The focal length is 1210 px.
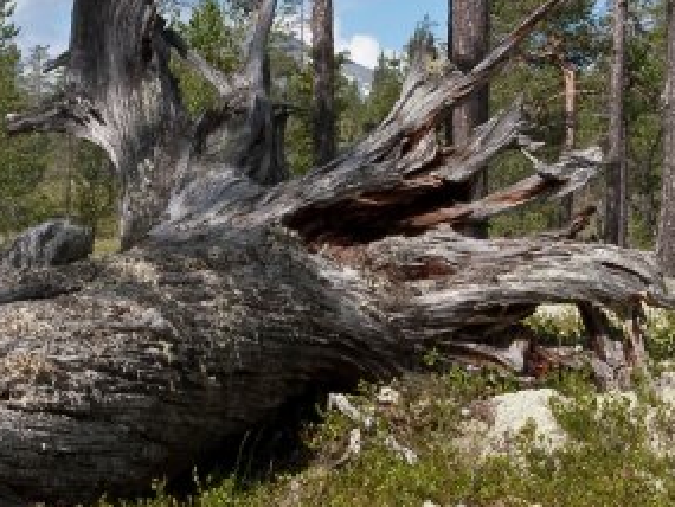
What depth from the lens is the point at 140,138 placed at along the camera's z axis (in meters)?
10.0

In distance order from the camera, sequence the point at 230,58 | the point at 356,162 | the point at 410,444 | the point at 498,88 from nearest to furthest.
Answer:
the point at 410,444 < the point at 356,162 < the point at 230,58 < the point at 498,88

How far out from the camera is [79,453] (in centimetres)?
648

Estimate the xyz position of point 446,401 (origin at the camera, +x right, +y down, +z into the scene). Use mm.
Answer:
(689, 962, 8022)

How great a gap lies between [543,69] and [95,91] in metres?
38.6

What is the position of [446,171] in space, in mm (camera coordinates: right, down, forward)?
(762, -587, 8866)

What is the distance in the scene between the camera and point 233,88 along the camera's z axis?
33.1ft

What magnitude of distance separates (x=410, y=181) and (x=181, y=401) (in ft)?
8.77

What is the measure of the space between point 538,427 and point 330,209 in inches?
87.4

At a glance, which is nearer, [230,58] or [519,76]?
[230,58]

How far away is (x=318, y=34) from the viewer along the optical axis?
22.0 m

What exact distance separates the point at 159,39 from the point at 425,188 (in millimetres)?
2990

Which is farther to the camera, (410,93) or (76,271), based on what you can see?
(410,93)

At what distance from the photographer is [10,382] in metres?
6.39

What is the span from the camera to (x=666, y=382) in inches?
333

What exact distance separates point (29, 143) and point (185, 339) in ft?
148

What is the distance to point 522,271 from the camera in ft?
28.3

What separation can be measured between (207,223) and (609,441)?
3.19 metres

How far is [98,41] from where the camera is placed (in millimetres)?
10353

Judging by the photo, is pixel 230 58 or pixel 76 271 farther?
pixel 230 58

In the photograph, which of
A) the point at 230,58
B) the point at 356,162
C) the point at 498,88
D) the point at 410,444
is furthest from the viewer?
the point at 498,88

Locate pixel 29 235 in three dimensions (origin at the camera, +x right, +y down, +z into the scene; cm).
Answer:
(-288, -17, 1104)

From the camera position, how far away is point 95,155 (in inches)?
2582
